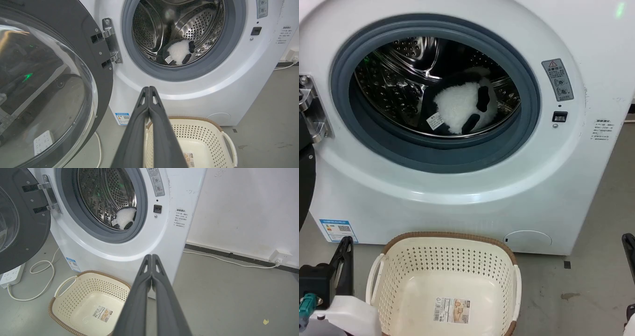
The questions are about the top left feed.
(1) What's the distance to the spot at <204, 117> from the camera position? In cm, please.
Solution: Roughly 47.0 cm.
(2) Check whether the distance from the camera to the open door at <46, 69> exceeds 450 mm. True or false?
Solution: false
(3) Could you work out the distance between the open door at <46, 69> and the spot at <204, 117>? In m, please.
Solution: 0.534 m or so.
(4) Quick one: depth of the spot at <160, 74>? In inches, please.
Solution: Depth: 16.6 in.
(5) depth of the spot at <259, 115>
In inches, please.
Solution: Looks like 23.8 in.
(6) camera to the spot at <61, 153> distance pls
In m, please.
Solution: It's 0.239 m away.
